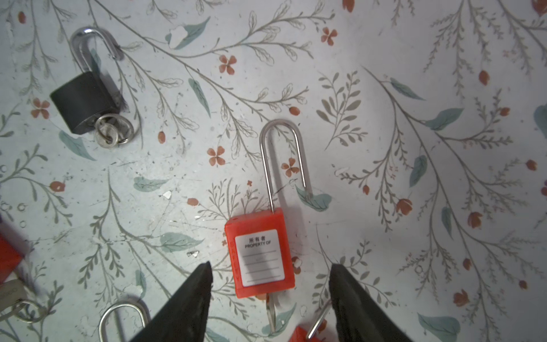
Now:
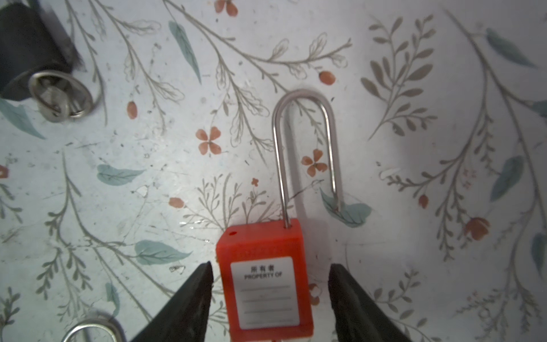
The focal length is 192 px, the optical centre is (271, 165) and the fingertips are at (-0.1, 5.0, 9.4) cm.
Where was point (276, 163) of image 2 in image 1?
[264, 169]
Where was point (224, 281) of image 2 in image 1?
[230, 252]
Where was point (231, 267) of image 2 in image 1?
[235, 240]
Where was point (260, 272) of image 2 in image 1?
[255, 242]
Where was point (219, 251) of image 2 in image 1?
[227, 229]
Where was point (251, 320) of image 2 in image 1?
[251, 278]
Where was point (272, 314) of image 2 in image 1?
[265, 273]
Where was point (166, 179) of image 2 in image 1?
[185, 185]
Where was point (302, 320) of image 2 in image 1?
[286, 274]
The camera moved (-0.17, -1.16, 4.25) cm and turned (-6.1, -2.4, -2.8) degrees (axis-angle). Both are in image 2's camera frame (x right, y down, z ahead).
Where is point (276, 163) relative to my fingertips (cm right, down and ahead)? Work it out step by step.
Same point in image 1: (264, 169)
Lens distortion: small
With the camera's turn undone = (264, 169) rotated by (6.1, 2.4, 2.8) degrees = (272, 148)
Shift in y = 148 − 163 = -15 px
Pixels from centre = 148 − 165 = -17 px
Depth = (focal length × move down − pixels from centre × move ahead) ÷ shift = (192 × (-1.16) − (-17) × 4.25) ÷ (-15) = (-222.72 − (-72.25)) ÷ (-15) = -150.47 ÷ (-15) = 10.0 cm
Right of the camera = (x − centre x) × depth ÷ focal length = (276 − 271) × 10.0 ÷ 192 = 0.3 cm
Down from the camera = (y − centre y) × depth ÷ focal length = (163 − 165) × 10.0 ÷ 192 = -0.1 cm
Offset = (right, down, depth) − fingertips = (0.3, -0.1, 10.0) − (-0.1, 5.0, 9.4) = (0.4, -5.1, 0.6) cm
If I closed now, would that point be between the fingertips? no
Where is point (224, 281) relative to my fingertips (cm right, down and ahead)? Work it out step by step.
Same point in image 1: (230, 252)
Lens distortion: small
With the camera's turn undone = (230, 252) rotated by (6.1, 2.4, 2.8) degrees = (236, 226)
Shift in y = 226 − 281 = -55 px
Pixels from centre = 226 − 165 = 61 px
Depth = (focal length × move down − pixels from centre × move ahead) ÷ shift = (192 × (-1.16) − 61 × 4.25) ÷ (-55) = (-222.72 − 259.25) ÷ (-55) = -481.97 ÷ (-55) = 8.8 cm
Right of the camera ≈ -2.2 cm
Down from the camera ≈ 5.0 cm
Offset = (right, down, depth) − fingertips = (-2.2, 5.0, 8.8) − (-0.1, 5.0, 9.4) = (-2.1, 0.0, -0.6) cm
If I closed now, would that point be between the fingertips? maybe
